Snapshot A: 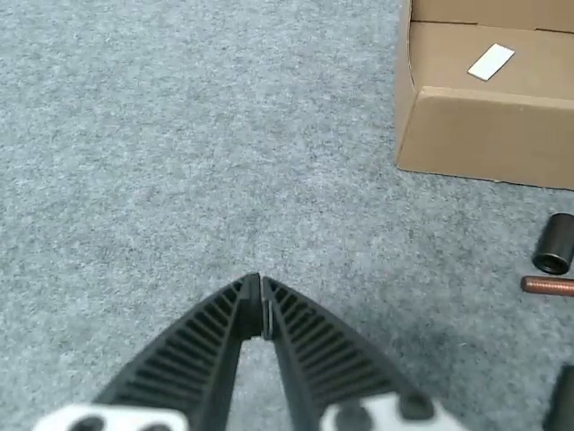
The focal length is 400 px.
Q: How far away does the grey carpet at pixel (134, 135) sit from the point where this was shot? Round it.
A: 30 cm
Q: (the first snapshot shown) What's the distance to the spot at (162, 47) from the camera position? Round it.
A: 36 cm
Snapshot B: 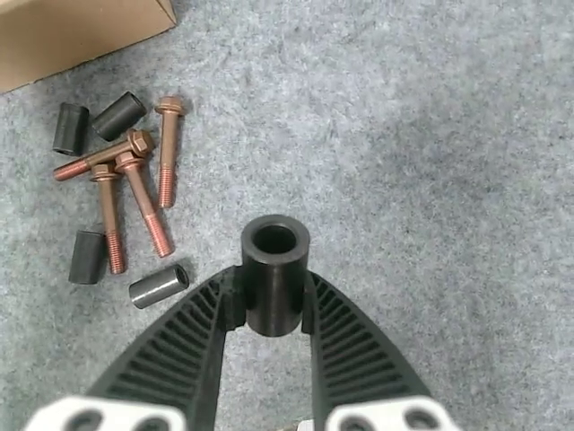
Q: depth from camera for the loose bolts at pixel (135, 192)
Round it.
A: 27 cm
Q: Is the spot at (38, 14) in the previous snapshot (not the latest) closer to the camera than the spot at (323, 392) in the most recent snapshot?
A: no
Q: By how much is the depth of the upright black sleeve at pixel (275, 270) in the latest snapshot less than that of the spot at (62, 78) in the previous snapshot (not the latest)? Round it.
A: 23 cm
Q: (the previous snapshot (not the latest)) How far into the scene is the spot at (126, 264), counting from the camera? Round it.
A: 24 cm
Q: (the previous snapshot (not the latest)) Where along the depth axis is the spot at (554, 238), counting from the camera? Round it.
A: 23 cm
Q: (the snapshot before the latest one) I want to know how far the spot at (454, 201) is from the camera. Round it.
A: 26 cm
